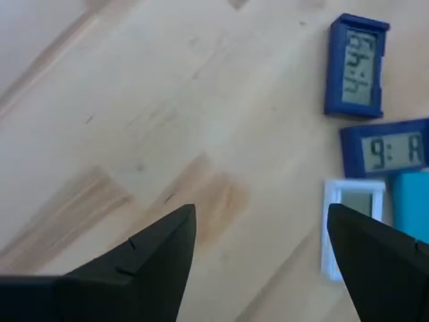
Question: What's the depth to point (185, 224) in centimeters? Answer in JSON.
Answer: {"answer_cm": 8.8}

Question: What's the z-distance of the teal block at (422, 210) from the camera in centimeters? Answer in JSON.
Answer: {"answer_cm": 17.6}

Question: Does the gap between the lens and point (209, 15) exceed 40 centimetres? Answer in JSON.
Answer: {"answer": false}

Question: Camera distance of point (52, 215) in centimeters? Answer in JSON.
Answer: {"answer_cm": 17.1}

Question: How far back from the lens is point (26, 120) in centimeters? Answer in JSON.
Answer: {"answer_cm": 17.0}

